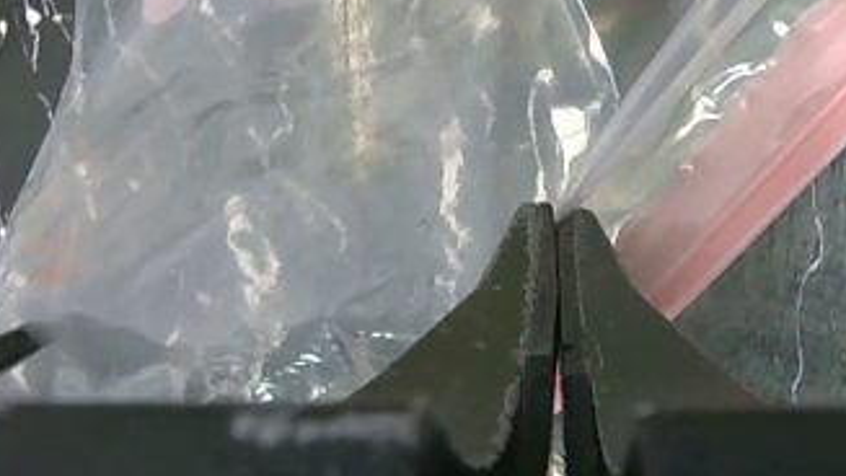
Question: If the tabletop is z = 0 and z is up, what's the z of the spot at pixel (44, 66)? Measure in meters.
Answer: around 0.000 metres

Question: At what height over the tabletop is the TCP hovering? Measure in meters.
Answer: around 0.169 metres

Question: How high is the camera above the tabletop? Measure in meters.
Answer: around 0.294 metres

